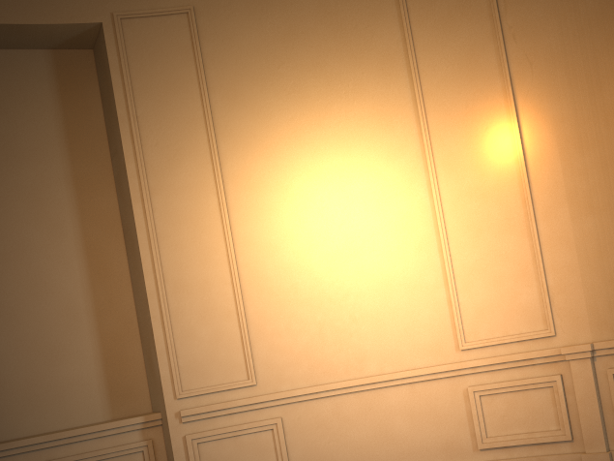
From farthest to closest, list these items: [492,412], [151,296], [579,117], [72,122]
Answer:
[72,122] → [151,296] → [492,412] → [579,117]

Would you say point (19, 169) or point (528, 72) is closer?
point (528, 72)

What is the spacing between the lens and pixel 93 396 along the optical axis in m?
6.56

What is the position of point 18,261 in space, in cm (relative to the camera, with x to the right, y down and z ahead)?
(-208, 24, 657)

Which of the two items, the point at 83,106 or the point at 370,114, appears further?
the point at 83,106

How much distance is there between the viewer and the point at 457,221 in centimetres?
598

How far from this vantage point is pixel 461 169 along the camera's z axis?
5.99 meters

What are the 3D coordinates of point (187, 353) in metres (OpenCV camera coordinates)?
(-0.86, 0.88, 6.28)

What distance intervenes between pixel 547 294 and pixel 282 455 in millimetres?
2228

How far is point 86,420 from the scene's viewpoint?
21.4ft

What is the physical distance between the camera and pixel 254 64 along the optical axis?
6.55m

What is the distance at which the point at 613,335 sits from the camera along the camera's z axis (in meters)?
5.29

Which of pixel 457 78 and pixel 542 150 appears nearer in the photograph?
pixel 542 150

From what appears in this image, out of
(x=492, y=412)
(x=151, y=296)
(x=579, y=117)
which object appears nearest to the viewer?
(x=579, y=117)

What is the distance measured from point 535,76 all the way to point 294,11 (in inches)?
74.9

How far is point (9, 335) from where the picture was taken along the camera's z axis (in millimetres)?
6445

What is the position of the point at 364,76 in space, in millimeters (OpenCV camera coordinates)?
(421, -1109, 6343)

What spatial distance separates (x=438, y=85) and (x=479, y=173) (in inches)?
27.5

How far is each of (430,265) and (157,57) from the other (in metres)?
2.51

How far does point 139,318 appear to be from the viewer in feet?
21.9

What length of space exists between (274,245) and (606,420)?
2.67 metres

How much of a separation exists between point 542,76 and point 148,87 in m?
2.84

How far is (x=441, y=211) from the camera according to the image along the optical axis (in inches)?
237
